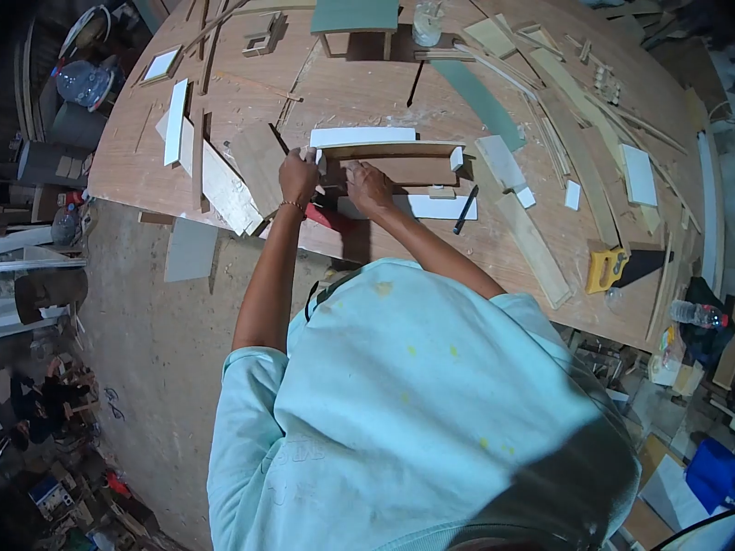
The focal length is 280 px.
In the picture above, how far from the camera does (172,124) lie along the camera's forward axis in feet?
1.695

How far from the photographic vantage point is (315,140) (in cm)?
49.7

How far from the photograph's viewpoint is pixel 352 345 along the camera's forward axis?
0.262 m

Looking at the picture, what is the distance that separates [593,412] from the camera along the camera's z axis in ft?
0.464

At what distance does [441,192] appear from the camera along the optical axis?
499mm

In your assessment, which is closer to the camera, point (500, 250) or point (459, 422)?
point (459, 422)

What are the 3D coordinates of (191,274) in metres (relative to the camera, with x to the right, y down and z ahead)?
(-0.815, -0.010, 1.128)

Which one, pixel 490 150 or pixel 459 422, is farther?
pixel 490 150

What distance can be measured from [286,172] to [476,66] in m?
0.494

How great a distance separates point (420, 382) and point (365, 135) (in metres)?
0.451

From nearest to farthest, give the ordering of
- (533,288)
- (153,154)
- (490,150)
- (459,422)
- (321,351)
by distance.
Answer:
(459,422), (321,351), (490,150), (533,288), (153,154)

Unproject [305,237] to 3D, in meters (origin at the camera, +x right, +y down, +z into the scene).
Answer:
(-0.119, -0.073, 0.535)

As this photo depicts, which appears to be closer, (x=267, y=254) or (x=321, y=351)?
(x=321, y=351)

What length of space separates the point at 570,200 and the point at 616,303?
0.937 ft

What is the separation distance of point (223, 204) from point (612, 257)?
871mm

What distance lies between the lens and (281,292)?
0.350m

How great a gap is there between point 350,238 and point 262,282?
22.8 cm

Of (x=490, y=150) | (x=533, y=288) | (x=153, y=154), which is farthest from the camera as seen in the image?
(x=153, y=154)

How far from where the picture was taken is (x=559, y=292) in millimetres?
472

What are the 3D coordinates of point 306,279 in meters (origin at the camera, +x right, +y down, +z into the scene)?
(-0.277, 0.017, 1.277)

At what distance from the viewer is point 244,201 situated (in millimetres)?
519

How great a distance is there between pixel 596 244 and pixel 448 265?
425mm

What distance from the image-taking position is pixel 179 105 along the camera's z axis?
0.511 meters
